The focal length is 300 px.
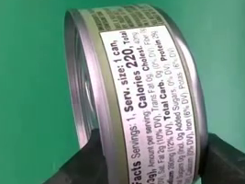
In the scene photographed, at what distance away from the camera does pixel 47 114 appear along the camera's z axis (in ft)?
0.988

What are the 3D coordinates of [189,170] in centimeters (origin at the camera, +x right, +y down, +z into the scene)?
(2.2, 2.6, 9.6)

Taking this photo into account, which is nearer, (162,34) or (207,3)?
(162,34)

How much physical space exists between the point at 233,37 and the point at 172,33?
22.4 centimetres

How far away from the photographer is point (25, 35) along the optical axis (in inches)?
12.37

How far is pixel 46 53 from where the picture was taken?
31.0cm

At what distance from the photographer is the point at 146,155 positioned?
8.9 centimetres

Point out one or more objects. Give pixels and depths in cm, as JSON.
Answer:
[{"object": "can", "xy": [133, 107], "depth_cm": 8.8}]

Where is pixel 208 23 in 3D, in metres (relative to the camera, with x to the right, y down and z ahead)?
(0.089, -0.070, 0.303)

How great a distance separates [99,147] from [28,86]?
23.3 cm

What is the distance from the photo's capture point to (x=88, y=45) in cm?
9.4

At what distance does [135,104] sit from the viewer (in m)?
0.088

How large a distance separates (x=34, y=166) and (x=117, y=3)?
7.31 inches

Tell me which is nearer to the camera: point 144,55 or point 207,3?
point 144,55

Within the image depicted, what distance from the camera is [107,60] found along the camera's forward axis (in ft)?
0.299

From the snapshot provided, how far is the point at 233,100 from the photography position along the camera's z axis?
0.953 ft

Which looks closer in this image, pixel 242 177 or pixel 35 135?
pixel 242 177

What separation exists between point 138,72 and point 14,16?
10.57 inches
